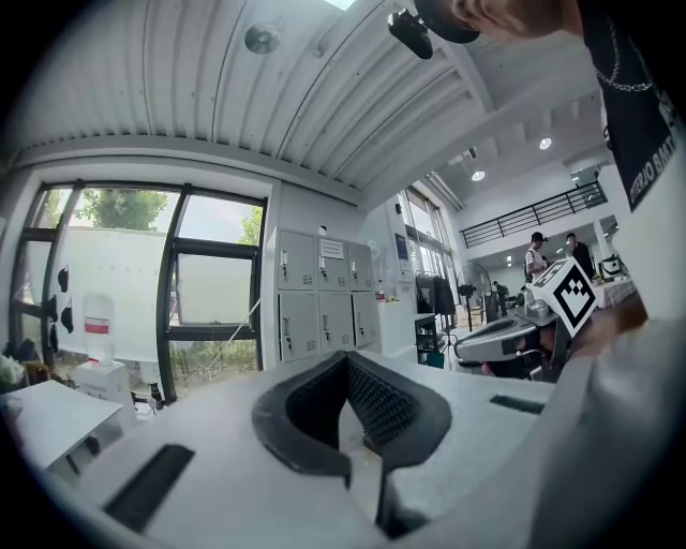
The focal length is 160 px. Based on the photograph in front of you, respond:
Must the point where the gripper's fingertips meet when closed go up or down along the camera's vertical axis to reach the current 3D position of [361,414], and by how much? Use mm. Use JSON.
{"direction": "down", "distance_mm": 31}

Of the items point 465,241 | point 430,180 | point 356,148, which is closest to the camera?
point 356,148

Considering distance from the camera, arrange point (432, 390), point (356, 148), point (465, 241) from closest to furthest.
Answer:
point (432, 390)
point (356, 148)
point (465, 241)

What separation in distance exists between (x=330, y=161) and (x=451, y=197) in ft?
20.497

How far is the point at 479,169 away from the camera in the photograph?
14.360 ft

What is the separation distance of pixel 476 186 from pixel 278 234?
8113 mm

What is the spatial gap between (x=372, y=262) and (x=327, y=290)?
704 millimetres

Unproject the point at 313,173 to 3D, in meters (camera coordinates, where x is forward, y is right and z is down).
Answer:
(1.822, -0.385, -1.261)

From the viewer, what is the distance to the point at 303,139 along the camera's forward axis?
1394 mm

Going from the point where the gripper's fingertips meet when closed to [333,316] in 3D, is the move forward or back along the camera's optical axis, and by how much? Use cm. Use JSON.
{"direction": "forward", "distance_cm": 107.9}

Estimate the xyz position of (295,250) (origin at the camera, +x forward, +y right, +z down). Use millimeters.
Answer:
(1128, -351, -167)

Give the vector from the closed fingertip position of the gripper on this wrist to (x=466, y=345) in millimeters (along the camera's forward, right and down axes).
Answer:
(56, 146, 38)

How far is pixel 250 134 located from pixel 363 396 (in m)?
2.102

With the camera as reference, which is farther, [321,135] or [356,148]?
[356,148]

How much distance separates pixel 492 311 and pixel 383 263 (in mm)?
4324

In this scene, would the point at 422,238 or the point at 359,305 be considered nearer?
the point at 359,305

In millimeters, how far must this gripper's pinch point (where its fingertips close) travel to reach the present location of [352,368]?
16

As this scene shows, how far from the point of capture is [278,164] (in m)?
1.546

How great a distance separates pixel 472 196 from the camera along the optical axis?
17.916 feet

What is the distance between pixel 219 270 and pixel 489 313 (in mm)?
5917

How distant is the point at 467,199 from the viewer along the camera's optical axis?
5652 millimetres

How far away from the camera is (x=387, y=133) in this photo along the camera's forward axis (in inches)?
54.10

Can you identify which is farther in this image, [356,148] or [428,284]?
[428,284]

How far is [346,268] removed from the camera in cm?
136.9

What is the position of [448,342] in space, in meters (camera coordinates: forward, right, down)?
(2.397, 1.803, 1.195)

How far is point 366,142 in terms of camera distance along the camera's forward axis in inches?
57.99

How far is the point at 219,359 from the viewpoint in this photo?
1253 millimetres
